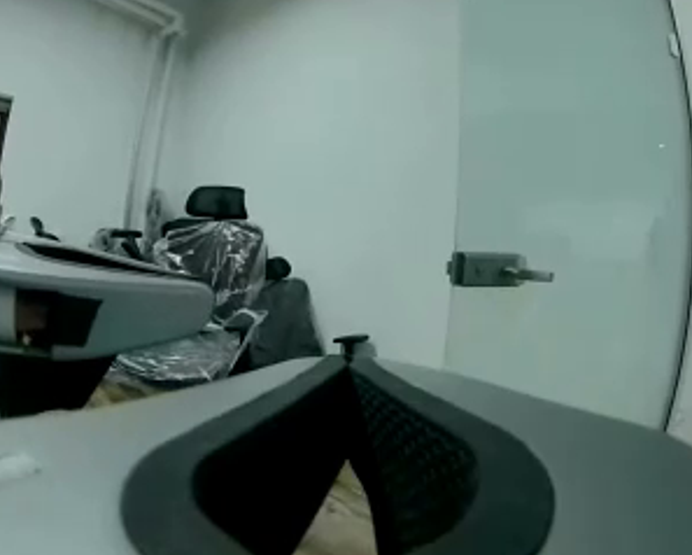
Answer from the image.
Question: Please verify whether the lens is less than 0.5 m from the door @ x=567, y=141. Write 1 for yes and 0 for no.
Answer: 0

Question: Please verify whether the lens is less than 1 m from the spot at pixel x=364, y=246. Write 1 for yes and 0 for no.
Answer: 0

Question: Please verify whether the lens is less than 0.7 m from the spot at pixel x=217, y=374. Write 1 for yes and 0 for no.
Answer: 0

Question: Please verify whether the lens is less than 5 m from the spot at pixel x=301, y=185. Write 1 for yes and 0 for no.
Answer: 1

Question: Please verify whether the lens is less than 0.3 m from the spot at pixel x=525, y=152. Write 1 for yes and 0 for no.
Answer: 0

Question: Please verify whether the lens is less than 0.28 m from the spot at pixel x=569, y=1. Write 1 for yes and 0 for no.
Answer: 0

